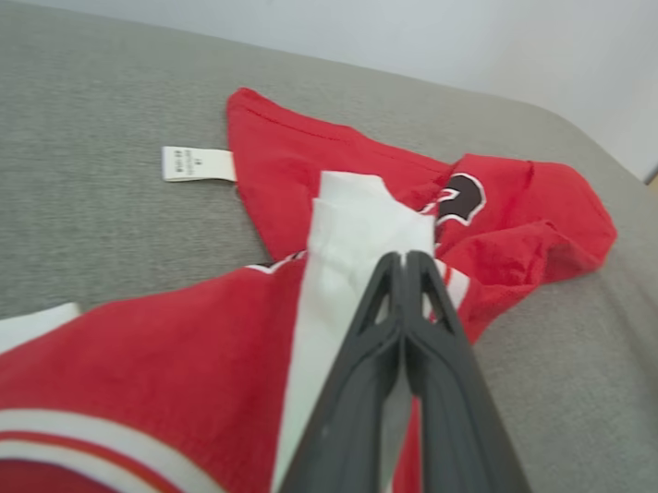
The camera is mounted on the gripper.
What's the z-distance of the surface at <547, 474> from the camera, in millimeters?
193 millimeters, roughly.
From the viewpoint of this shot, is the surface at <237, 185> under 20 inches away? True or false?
true
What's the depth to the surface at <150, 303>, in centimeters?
16.7 centimeters.
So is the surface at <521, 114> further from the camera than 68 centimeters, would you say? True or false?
false
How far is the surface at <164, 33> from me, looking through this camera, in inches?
I'd estimate 12.9 inches.
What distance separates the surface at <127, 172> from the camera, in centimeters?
The camera is 21.3 centimeters from the surface at <127, 172>.
